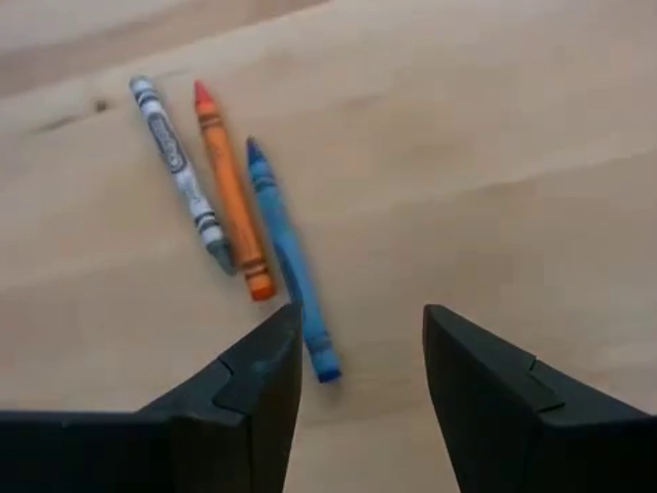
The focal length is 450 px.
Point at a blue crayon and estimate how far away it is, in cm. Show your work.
Location: (292, 262)
Endpoints: (249, 137), (332, 380)
Apparent size = √((332 − 249)² + (380 − 137)²) = 257 px
Physical size ≈ 9.3 cm
Distance from the camera = focal length × physical size / apparent size = 450 × 9.3 / 257 = 16.3 cm
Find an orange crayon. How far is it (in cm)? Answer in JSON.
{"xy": [249, 259], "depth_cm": 15.6}
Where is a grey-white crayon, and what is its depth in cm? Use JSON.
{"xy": [143, 89], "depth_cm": 18.0}
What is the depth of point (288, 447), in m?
0.086
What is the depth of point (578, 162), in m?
0.143
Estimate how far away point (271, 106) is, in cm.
17.0
